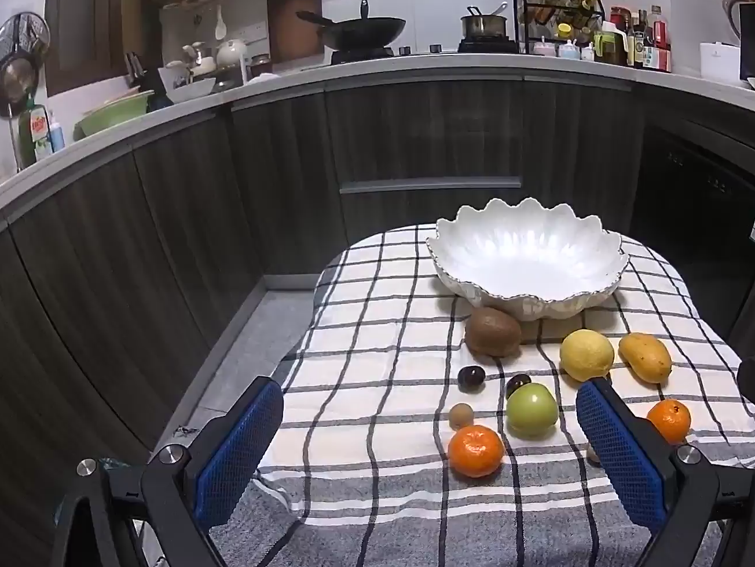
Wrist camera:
Operator: How wide is the kiwi where the fingers would close on it?
a: 2.4 in
b: 1.4 in
Robot: a
Operator: The checked cloth at x=375, y=509 to the green apple at x=532, y=410, how far?
a: 6.2 in
b: 3.8 in
c: 9.9 in
Robot: a
Operator: Judging from the image, how far is the mango at x=645, y=357 from the white scalloped bowl at x=529, y=261?
a: 14.6 in
b: 10.4 in
Robot: b
Operator: Using depth, how far is the lemon at x=587, y=354 from the wok at x=364, y=29?
a: 46.5 in
b: 76.7 in
Robot: a
Operator: Please compare the wok and the mango and say which is nearer to the camera.
a: the mango
b: the wok
Robot: a
